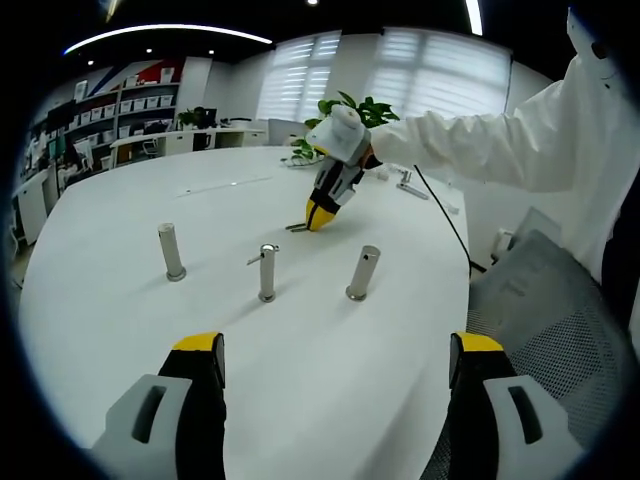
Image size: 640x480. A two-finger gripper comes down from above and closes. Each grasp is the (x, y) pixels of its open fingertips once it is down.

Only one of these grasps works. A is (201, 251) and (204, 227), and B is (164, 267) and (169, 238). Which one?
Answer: B

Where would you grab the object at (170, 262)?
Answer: [[154, 256], [186, 247]]

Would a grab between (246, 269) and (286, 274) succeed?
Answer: Yes

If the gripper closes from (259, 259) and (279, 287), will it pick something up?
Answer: Yes

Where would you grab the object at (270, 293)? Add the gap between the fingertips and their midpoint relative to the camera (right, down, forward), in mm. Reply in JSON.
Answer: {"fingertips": [[244, 301], [279, 254]], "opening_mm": 77, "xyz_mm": [-67, 30, 195]}

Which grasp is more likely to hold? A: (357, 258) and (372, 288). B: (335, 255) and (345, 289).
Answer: A

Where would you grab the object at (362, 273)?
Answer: [[336, 261], [390, 284]]

